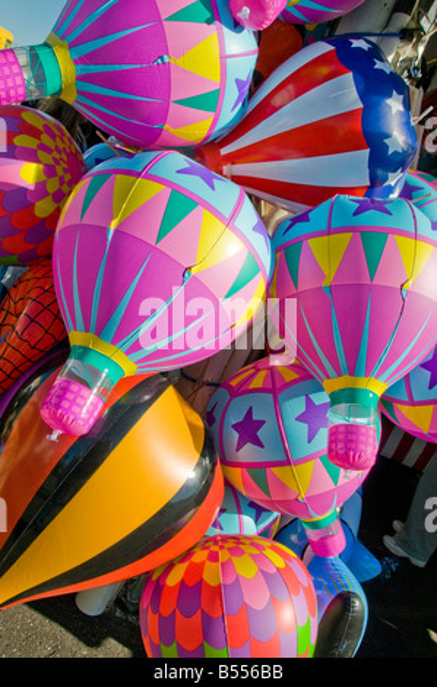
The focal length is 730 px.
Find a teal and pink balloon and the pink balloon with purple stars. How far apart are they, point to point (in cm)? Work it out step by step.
Teal and pink balloon: pixel (149, 276), depth ≈ 124.6 cm
Pink balloon with purple stars: pixel (281, 445), depth ≈ 152.6 cm
Offset across the image ≈ 40.8 cm
Depth offset = 152.6 − 124.6 = 28.0 cm
Straight-line distance = √(offset across the image² + depth offset²) = √(40.8² + 28.0²) = 49.5 cm
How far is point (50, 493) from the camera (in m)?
1.312
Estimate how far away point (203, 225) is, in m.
1.267
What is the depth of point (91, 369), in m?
1.258
